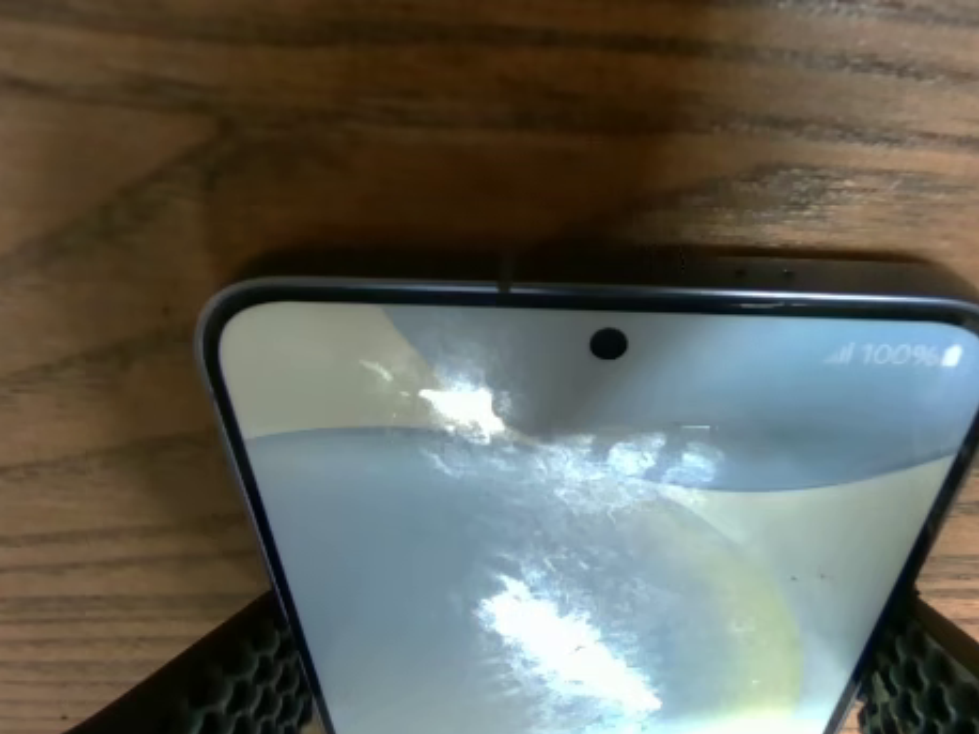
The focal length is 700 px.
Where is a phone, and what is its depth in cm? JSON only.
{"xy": [603, 463], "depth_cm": 6.9}
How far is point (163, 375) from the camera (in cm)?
7.8
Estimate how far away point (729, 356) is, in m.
0.063
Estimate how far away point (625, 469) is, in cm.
6.9
